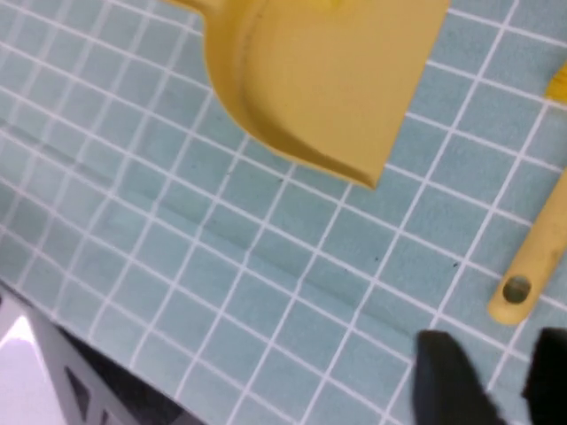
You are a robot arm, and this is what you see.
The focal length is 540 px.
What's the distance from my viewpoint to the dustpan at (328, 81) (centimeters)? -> 41.4
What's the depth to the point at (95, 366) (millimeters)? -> 512
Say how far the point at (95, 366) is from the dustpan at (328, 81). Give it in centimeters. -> 33.8
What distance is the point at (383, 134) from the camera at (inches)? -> 15.4
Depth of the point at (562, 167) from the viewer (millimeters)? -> 348
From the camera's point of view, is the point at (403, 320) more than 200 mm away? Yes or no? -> yes
